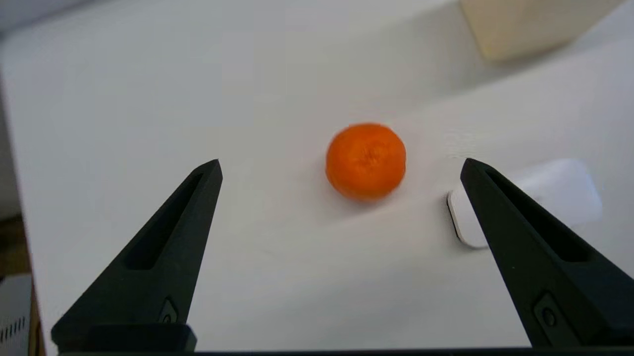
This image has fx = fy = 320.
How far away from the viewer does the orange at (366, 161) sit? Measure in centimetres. about 26.1 centimetres
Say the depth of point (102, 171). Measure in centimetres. about 35.2 centimetres
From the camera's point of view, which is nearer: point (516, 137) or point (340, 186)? point (340, 186)
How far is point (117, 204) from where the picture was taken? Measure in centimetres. about 34.5 centimetres
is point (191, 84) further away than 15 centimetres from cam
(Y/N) Y
